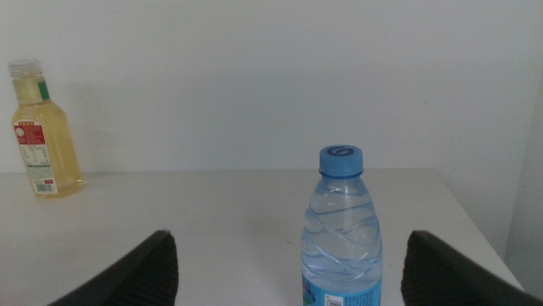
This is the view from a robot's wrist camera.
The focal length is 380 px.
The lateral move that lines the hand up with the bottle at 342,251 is 1.7 inches right.
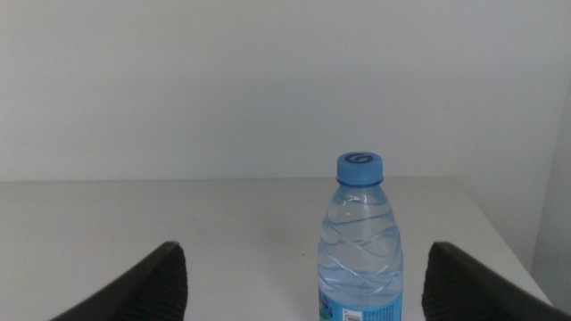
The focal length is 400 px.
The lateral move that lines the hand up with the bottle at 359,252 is 1.7 inches right.
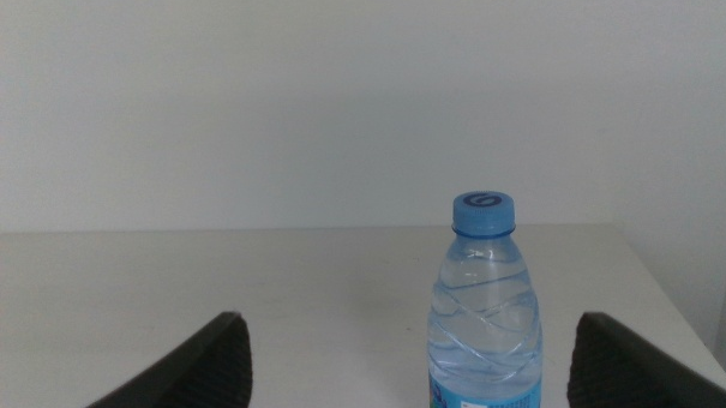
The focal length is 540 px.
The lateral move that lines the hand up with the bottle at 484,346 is 1.8 inches right.
